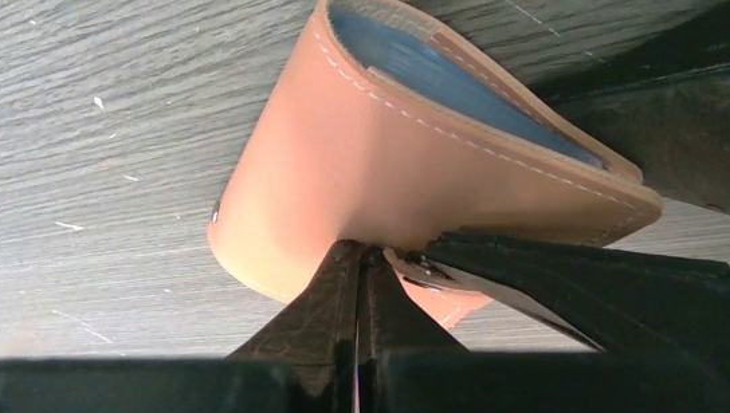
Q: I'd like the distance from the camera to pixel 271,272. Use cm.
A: approx. 16.3 cm
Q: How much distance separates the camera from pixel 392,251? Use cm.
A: approx. 13.3 cm
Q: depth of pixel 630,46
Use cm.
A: approx. 11.6 cm
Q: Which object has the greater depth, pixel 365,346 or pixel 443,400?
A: pixel 365,346
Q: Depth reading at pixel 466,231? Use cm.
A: approx. 12.4 cm
